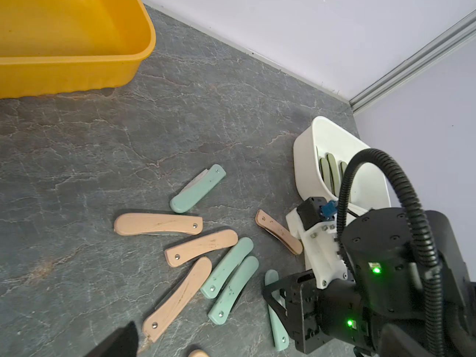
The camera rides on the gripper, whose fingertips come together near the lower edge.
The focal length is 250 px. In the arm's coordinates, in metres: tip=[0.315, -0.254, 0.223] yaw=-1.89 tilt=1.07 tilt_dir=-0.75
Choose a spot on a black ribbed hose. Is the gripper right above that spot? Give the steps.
Black ribbed hose: at (425, 249)
Where the gripper would land: (122, 334)
Gap right in the picture ≈ 0.095 m
Gap up in the picture ≈ 0.041 m
Picture right, in the arm's axes = (cos(yaw), sin(yaw)) = (cos(-1.89), sin(-1.89)) = (-0.314, -0.949)
Picture up, in the arm's axes = (-sin(yaw), cos(yaw)) = (0.949, -0.314)
Move = gap right × picture right + gap up × picture up = 0.095 × (-0.314, -0.949) + 0.041 × (0.949, -0.314) = (0.009, -0.103) m
Target = tip + move = (0.315, -0.254) + (0.009, -0.103) = (0.324, -0.357) m
Distance to move = √(0.009² + (-0.103)²) = 0.103 m
Lined up (within 0.02 m)? 0.103 ≥ 0.02, so no
